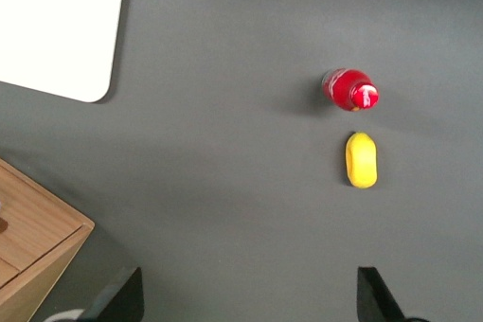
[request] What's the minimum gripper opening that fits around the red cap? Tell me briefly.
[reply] The span of the red cap from edge to edge is 2.8 centimeters.
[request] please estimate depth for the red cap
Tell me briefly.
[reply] The range from the camera to the red cap is 37.6 centimeters.
